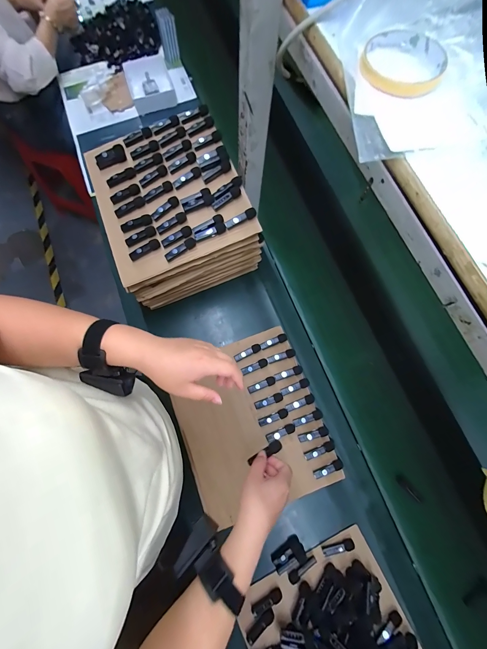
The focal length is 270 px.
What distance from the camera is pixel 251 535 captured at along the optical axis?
1.177 feet

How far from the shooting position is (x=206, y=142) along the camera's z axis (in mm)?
574

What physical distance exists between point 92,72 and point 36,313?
1.015 metres

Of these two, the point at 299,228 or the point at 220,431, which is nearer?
the point at 220,431

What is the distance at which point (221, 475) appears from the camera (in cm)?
52.0

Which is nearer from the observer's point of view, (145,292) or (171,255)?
(171,255)

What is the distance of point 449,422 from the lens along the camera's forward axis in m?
0.616

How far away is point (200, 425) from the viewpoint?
561 millimetres

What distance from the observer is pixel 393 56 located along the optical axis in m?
0.282

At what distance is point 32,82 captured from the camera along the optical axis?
31.32 inches

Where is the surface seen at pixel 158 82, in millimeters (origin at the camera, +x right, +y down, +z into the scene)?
(-263, -744, 832)

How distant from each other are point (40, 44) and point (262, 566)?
1481 mm

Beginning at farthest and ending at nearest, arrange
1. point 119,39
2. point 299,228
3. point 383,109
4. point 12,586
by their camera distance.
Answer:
1. point 119,39
2. point 299,228
3. point 383,109
4. point 12,586

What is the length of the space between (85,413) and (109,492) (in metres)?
0.072

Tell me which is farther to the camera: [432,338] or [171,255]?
[432,338]

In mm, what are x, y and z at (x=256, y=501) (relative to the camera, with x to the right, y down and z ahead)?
(18, 253, 385)

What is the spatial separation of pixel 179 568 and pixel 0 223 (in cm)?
202.9

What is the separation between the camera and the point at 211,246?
535mm

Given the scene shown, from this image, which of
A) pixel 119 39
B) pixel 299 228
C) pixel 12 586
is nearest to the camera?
pixel 12 586

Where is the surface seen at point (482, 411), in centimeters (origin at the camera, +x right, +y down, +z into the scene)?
(53.0, 19.3, 59.9)

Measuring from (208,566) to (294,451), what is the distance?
279 millimetres

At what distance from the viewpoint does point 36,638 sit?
6.08 inches

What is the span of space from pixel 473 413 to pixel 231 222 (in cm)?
67.8
